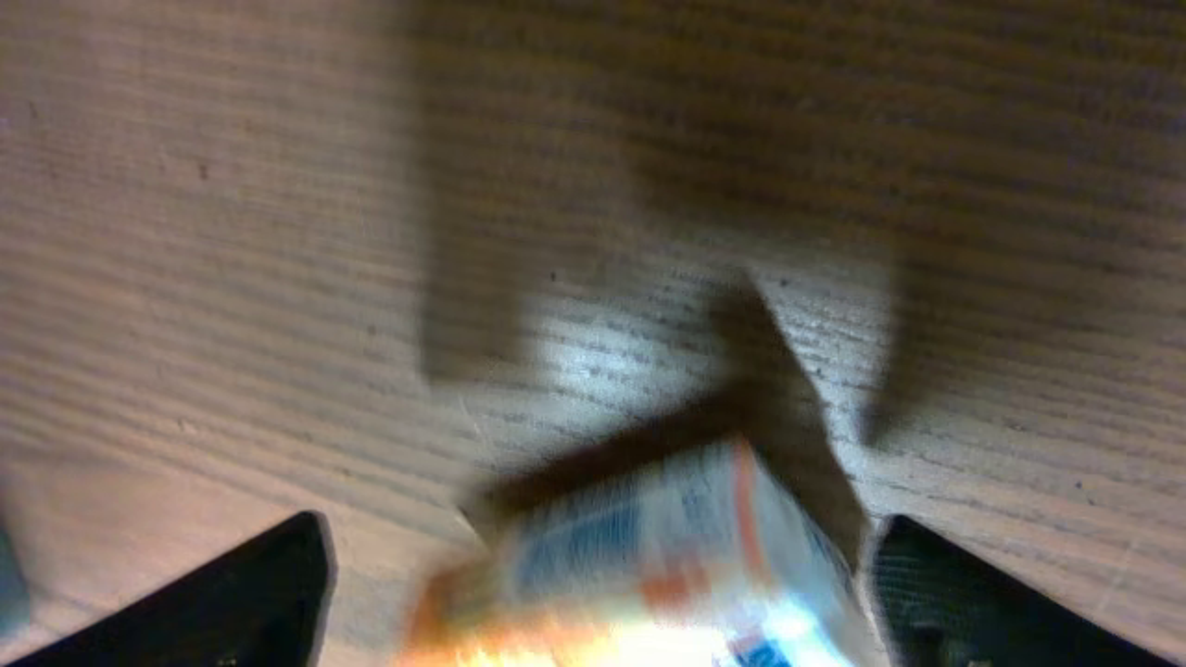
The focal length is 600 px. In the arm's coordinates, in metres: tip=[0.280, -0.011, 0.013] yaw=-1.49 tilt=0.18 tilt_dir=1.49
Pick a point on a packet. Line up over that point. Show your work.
Packet: pixel (673, 567)
Where the gripper would land: (616, 453)
Gap right in the image ≈ 0.014 m
Gap up in the image ≈ -0.004 m
Image right, in the arm's axes = (cos(yaw), sin(yaw)) = (cos(-1.49), sin(-1.49)) = (0.081, -0.997)
Image up, in the arm's axes = (-sin(yaw), cos(yaw)) = (0.997, 0.081)
Move = gap right * image right + gap up * image up = 0.014 * (0.081, -0.997) + (-0.004) * (0.997, 0.081) = (-0.003, -0.014) m
Target = tip + move = (0.280, -0.011) + (-0.003, -0.014) = (0.277, -0.025) m
Distance to move = sqrt((-0.003)^2 + (-0.014)^2) = 0.014 m
Already lined up (within 0.02 m)? 0.014 < 0.02, so yes
